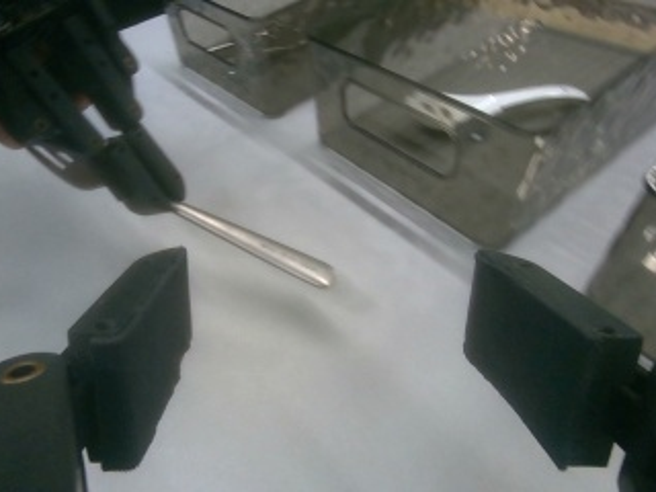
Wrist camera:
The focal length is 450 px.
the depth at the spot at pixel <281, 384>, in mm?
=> Depth: 201 mm.
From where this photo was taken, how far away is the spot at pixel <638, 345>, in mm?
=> 71 mm or so.
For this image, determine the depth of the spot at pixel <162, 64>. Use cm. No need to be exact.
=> It's about 41 cm away.
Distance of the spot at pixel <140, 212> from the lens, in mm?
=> I'd say 220 mm.
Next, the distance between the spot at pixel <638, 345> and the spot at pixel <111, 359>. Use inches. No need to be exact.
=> Looks like 3 in.
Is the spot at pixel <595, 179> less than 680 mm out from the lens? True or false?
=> true
